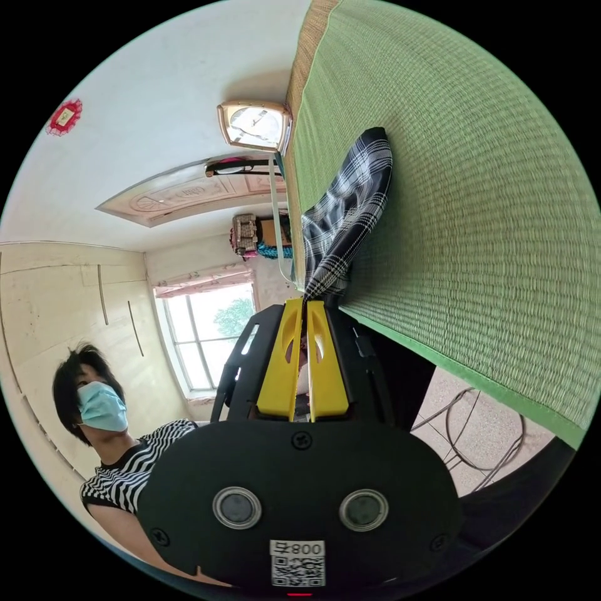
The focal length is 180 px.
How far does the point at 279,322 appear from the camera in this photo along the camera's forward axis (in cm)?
9.7

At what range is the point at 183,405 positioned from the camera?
10.480 feet

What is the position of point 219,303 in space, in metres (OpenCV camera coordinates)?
(-1.491, -0.037, 3.086)

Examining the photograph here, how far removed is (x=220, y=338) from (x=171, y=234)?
84.00 inches

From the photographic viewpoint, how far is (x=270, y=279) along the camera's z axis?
2892mm

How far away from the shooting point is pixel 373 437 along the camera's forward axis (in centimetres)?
4.4

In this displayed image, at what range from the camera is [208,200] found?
156.5cm

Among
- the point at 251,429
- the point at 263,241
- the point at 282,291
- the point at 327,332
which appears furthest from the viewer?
the point at 282,291

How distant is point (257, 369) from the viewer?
0.072 meters

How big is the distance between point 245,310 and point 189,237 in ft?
5.334

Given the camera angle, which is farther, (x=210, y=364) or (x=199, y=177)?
(x=210, y=364)

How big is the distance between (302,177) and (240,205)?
60.42 inches

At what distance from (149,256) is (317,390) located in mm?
3806

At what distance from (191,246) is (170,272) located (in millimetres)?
624

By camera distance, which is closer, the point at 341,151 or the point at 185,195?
the point at 341,151

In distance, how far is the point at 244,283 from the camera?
2.785 metres

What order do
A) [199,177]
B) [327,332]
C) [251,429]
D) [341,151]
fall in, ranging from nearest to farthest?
[251,429]
[327,332]
[341,151]
[199,177]

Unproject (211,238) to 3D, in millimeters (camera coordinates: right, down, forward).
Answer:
(-1472, -1130, 2627)

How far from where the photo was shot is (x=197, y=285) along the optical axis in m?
2.764

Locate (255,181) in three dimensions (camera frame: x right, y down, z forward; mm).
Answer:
(-416, -1175, 1384)

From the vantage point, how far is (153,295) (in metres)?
2.679

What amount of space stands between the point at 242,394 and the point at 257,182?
6.114 ft

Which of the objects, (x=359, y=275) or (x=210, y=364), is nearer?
(x=359, y=275)
